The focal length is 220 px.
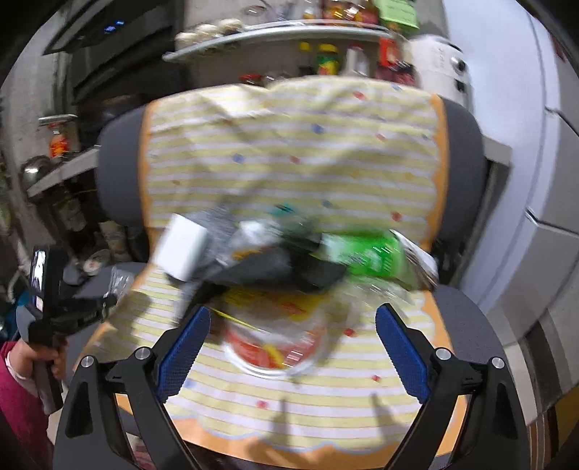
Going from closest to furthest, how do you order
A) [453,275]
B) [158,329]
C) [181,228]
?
[158,329], [181,228], [453,275]

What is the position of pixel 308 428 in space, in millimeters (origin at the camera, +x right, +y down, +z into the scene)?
(17, 195, 180)

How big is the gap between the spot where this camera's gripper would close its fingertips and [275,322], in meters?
0.089

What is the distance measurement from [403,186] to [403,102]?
0.150 m

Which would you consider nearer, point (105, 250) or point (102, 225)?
point (102, 225)

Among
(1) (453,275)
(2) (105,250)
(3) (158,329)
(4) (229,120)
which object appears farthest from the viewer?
(2) (105,250)

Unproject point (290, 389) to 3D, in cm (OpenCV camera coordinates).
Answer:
(-0.1, 16.7, 22.2)

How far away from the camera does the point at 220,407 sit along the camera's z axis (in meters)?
0.196

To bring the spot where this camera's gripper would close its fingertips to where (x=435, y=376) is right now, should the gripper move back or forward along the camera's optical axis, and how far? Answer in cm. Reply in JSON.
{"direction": "back", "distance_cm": 7.1}

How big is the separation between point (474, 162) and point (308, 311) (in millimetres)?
387

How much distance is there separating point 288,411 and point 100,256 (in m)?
1.414

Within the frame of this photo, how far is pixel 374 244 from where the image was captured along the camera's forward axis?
0.343 m

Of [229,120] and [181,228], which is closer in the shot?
[229,120]

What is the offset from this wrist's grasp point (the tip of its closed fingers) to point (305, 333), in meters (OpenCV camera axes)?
(0.012, 0.049, 0.079)

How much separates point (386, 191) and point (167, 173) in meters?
0.403

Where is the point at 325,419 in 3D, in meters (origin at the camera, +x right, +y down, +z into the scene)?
(0.037, 0.190, 0.190)

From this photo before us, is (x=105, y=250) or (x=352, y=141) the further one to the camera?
(x=105, y=250)

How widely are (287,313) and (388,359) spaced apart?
16.4 cm

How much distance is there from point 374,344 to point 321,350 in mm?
79

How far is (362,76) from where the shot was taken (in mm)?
523

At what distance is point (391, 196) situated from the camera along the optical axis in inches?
13.10

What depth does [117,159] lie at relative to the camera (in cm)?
36.5

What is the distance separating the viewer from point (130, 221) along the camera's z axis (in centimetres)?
42.5

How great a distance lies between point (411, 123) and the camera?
28.8cm

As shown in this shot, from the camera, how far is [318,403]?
0.679ft

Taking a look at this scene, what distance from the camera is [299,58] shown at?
0.572 m

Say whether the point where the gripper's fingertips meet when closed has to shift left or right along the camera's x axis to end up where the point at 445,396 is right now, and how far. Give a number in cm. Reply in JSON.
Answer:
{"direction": "right", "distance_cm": 4.7}
